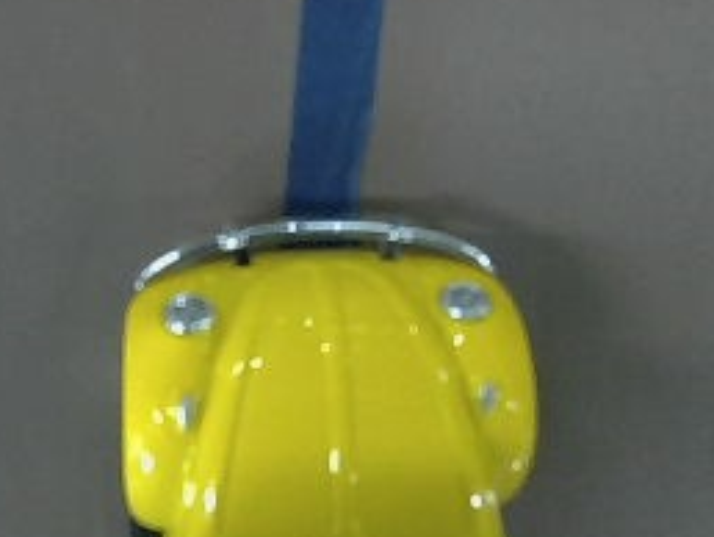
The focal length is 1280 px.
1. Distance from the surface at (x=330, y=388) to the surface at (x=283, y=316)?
Approximately 1.0cm.
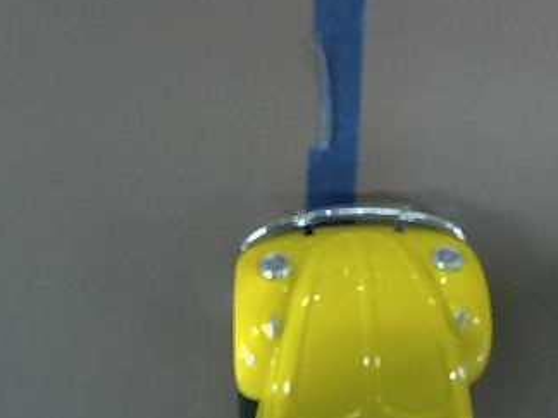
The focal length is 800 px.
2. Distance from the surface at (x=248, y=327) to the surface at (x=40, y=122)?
Approximately 5.8cm.
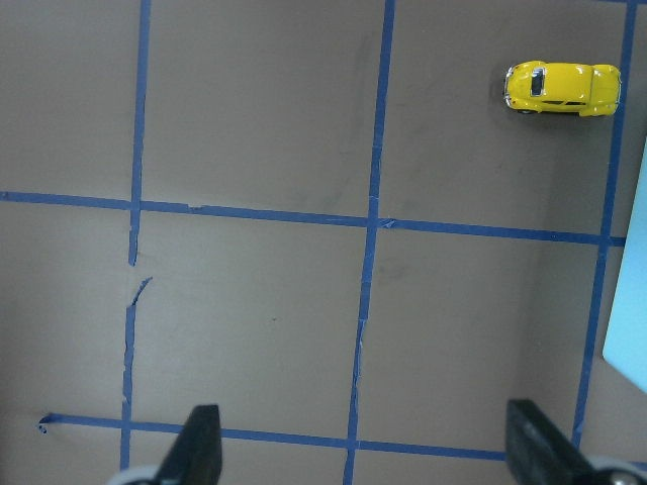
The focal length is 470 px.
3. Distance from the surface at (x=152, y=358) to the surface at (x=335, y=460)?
Approximately 22.8cm.
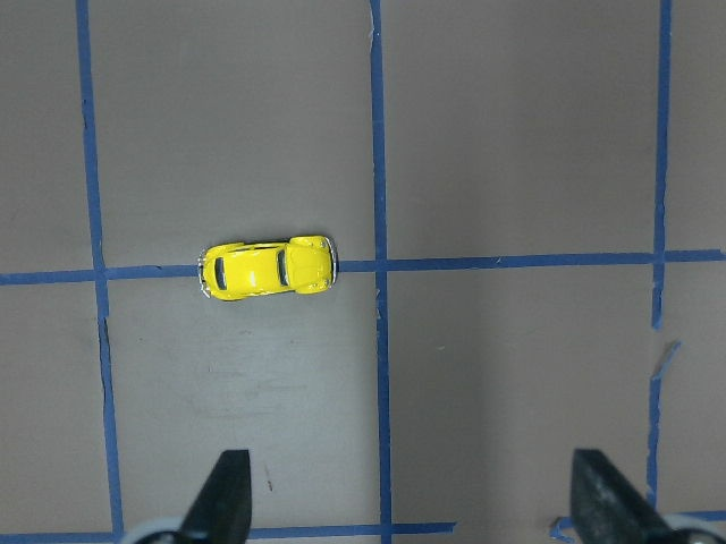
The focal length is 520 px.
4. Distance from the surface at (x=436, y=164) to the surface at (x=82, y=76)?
Approximately 30.7cm.
